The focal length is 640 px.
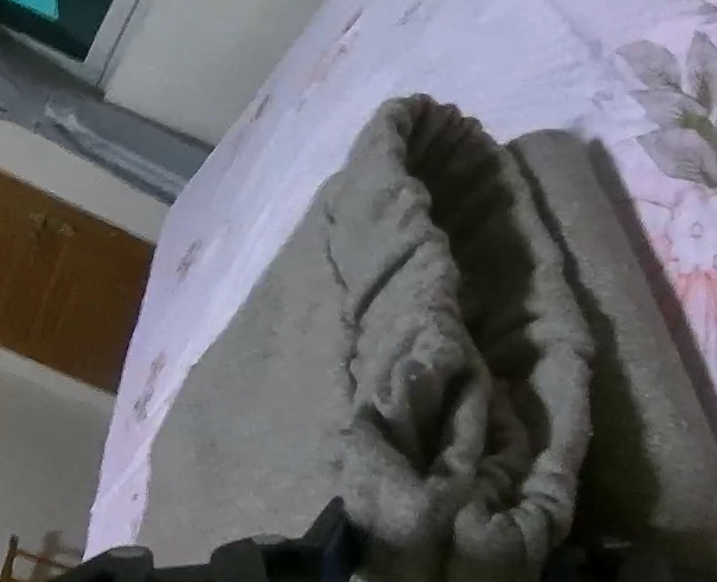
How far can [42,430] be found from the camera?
2408mm

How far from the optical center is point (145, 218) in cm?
205.4

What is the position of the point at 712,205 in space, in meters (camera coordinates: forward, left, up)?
(0.147, -0.090, 0.024)

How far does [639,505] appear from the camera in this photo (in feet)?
0.360

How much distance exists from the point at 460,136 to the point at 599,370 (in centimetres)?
8.5

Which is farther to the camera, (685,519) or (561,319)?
(561,319)

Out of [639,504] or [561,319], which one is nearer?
[639,504]

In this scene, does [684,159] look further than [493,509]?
Yes

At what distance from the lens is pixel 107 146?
1722 millimetres

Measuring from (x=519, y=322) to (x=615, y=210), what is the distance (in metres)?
0.052

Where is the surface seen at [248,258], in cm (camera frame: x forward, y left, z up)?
(58.5, 10.1, 3.1)

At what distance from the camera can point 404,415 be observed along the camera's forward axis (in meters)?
0.123

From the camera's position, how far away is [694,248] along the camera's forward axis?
5.78 inches

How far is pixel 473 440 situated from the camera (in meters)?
0.119

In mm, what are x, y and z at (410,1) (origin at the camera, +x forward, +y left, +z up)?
(521, -38, 253)

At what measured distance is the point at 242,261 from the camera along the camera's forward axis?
0.606 meters

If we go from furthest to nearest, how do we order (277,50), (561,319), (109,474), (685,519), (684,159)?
(277,50) > (109,474) > (684,159) > (561,319) > (685,519)

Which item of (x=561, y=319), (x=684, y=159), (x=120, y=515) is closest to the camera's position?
(x=561, y=319)

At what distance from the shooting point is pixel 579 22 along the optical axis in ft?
0.825

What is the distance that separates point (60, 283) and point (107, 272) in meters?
0.219

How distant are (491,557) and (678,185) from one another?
0.116m

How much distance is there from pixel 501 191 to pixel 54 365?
269.1 centimetres

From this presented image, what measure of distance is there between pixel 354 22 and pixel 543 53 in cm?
48.0
